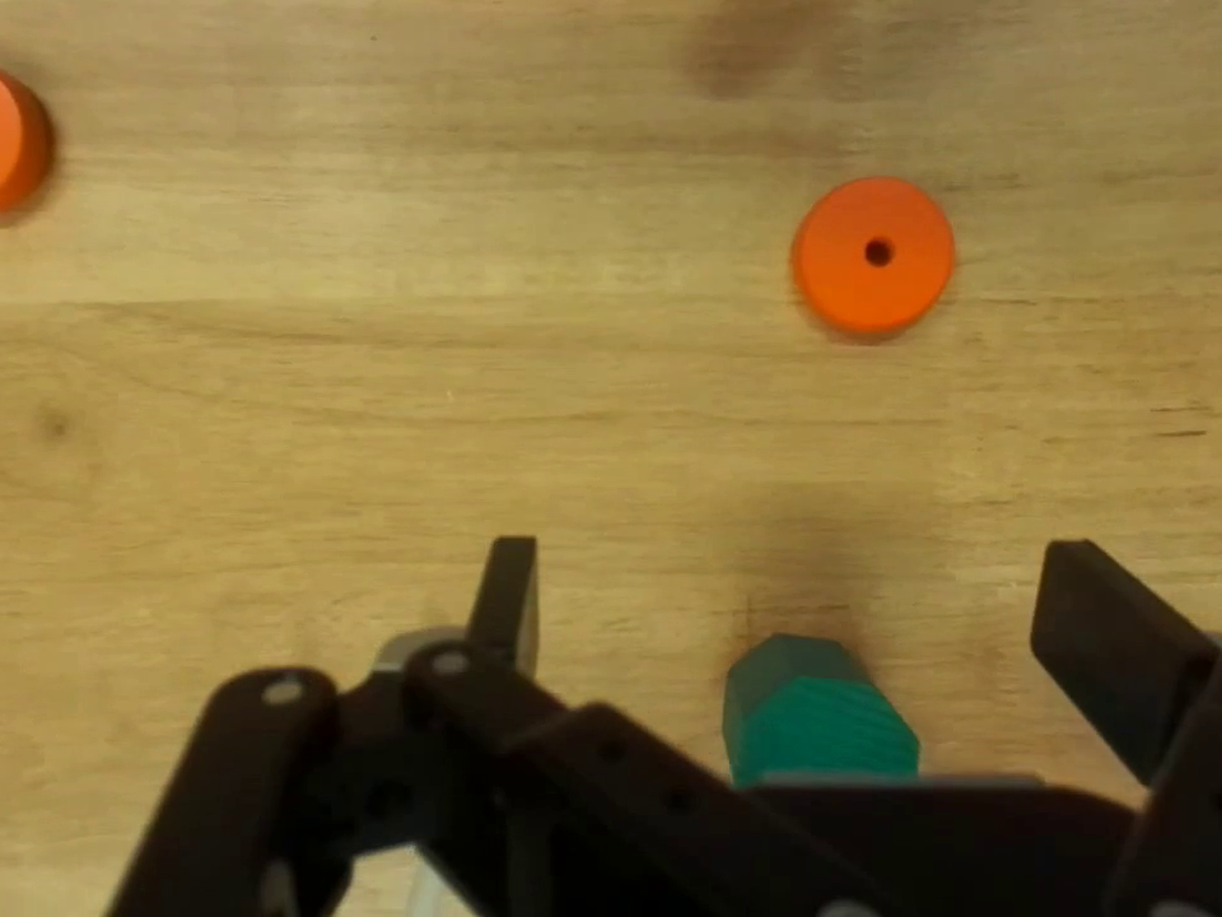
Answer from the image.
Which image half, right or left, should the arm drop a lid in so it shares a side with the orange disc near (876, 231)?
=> right
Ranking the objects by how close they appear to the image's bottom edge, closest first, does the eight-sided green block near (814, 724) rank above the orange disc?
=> yes
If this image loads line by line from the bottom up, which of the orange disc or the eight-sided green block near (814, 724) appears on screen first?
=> the eight-sided green block
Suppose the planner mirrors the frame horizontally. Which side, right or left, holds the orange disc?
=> left
